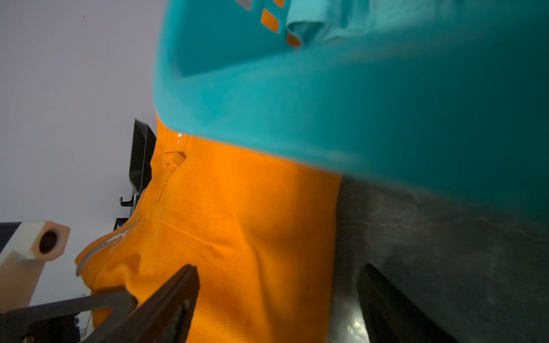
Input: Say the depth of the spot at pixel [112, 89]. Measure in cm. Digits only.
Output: 37.4
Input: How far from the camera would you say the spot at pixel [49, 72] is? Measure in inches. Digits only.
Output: 12.5
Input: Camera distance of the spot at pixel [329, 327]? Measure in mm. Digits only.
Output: 112
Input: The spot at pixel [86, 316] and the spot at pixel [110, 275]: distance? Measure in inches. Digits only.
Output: 1.2
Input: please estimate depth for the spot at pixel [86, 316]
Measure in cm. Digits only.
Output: 16.0
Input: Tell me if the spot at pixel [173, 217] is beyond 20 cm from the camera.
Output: no
